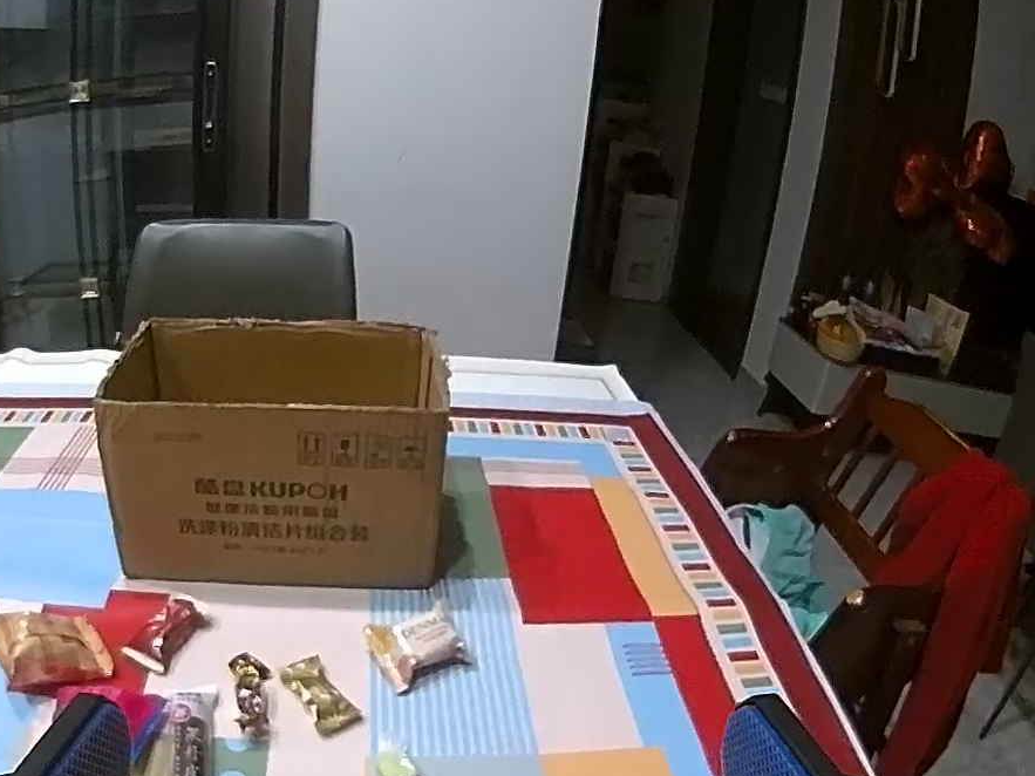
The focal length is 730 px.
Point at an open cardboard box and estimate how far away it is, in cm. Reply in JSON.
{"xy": [283, 472], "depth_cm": 46.0}
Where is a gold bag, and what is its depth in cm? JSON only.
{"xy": [50, 646], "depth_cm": 40.1}
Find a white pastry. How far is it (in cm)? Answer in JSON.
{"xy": [417, 644], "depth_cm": 44.5}
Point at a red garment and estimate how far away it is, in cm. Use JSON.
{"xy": [945, 567], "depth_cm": 63.2}
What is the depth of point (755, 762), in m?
0.095
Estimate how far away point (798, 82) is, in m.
2.206
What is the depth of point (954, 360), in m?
2.196
